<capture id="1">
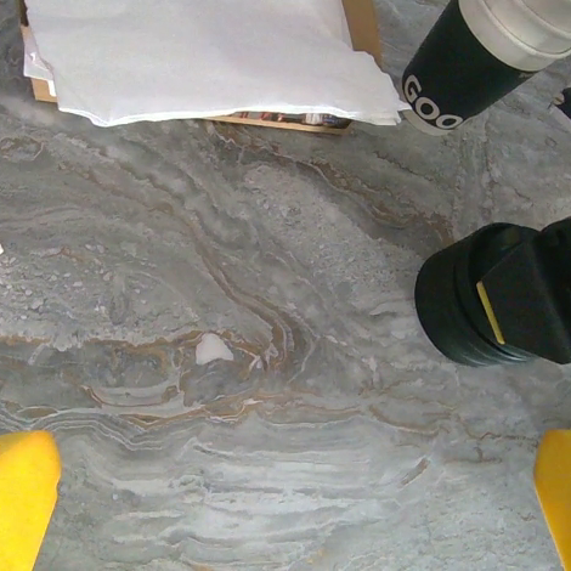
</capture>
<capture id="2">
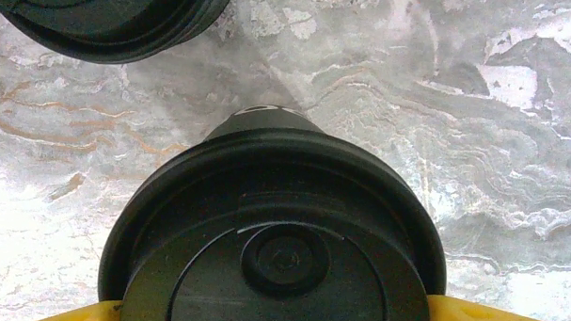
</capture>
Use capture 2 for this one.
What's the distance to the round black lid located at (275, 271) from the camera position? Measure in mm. Roughly 80 mm.
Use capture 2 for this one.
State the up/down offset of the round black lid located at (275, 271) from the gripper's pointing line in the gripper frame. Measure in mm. Go 19 mm up.
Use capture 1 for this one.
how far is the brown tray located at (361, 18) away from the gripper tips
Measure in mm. About 332 mm from the brown tray located at (361, 18).
